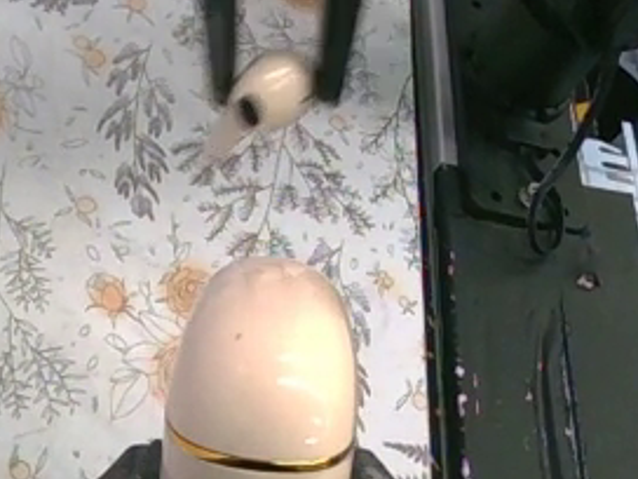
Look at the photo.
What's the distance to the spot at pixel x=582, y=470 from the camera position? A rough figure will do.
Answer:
47 centimeters.
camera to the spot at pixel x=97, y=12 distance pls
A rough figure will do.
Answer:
53 centimeters.
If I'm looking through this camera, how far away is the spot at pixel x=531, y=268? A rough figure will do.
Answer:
53 centimeters.
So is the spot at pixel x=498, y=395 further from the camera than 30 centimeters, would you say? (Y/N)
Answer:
Y.
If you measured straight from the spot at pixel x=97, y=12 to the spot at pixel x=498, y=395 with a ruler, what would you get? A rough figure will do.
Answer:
28 centimeters.
